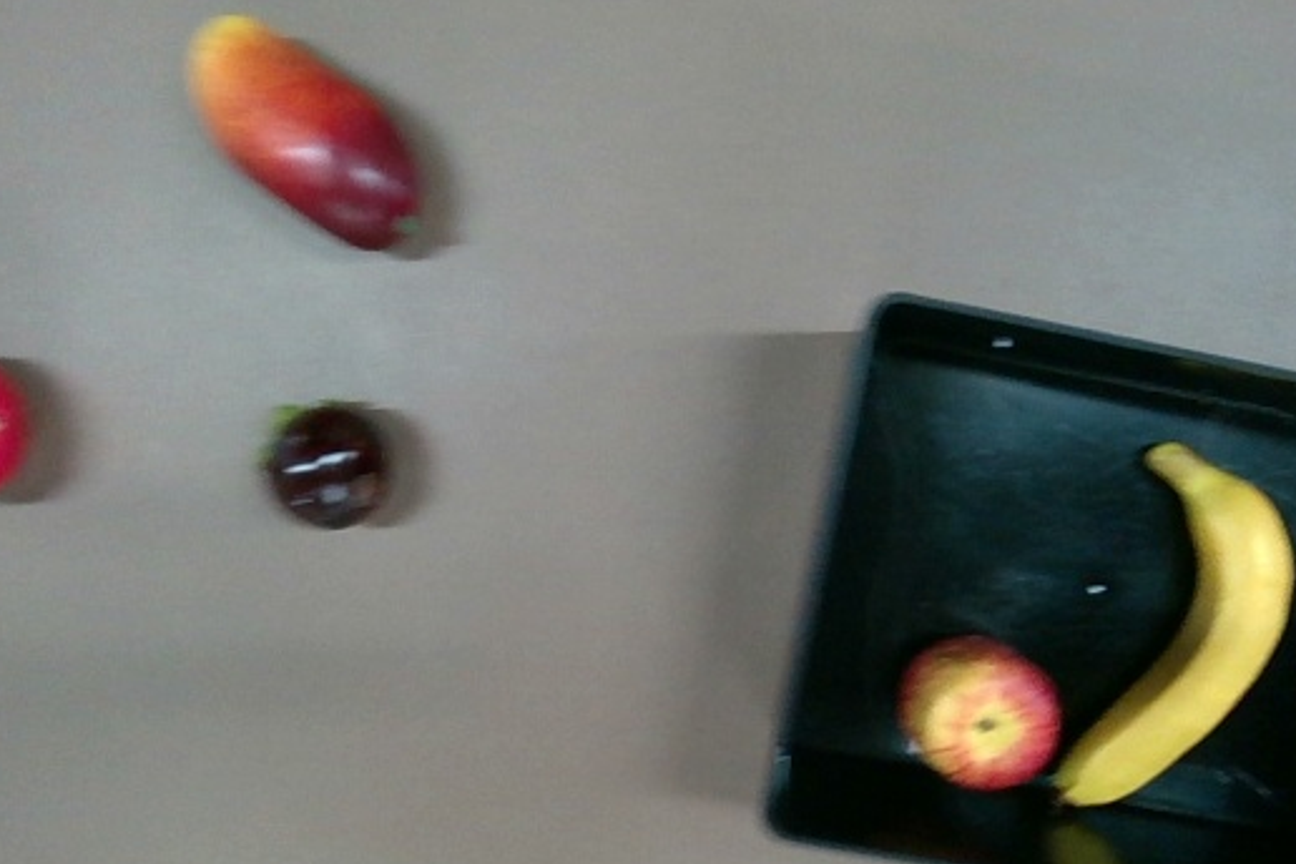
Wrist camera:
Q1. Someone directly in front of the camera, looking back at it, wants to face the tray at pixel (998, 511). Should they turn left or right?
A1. left

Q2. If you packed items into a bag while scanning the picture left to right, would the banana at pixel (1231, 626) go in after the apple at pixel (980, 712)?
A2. yes

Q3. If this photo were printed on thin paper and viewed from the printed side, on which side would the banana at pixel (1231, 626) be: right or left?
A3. right

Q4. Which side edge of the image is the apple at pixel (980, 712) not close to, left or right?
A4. left

